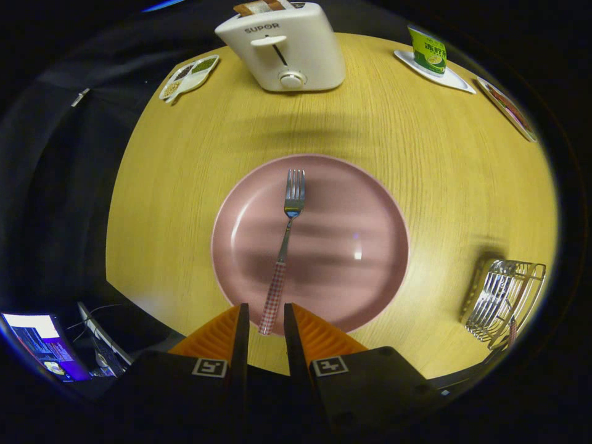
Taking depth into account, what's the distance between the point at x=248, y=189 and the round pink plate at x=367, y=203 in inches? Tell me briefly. About 5.0 inches, straight-line.
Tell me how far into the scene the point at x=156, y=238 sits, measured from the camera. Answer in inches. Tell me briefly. Around 10.7 inches.
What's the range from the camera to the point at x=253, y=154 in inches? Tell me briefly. It's 9.5 inches away.
